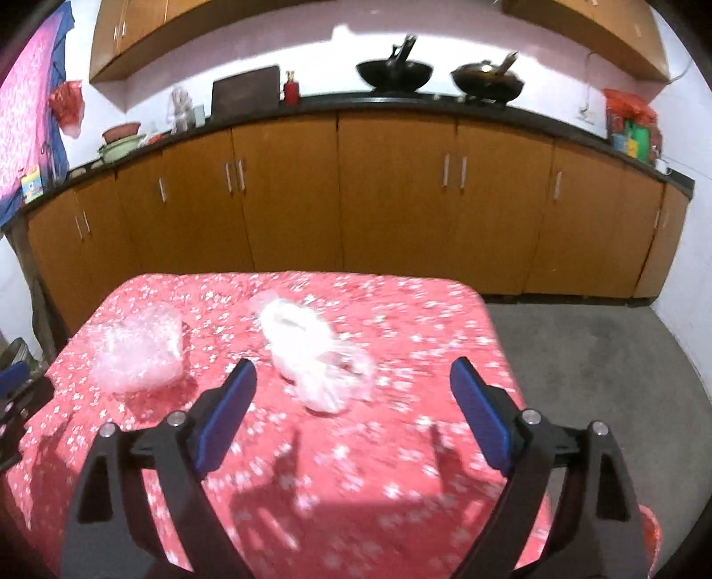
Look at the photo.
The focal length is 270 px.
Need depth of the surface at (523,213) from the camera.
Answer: Roughly 81.7cm.
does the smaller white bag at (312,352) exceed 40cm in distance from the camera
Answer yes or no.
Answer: no
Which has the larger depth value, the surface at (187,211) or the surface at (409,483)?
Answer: The surface at (187,211) is deeper.
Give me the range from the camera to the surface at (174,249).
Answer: The camera is 107.5cm from the surface at (174,249).
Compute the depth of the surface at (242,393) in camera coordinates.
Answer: The depth is 9.4cm.
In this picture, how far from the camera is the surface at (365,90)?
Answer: About 109.0cm.
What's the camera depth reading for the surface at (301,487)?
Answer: The depth is 13.6cm.
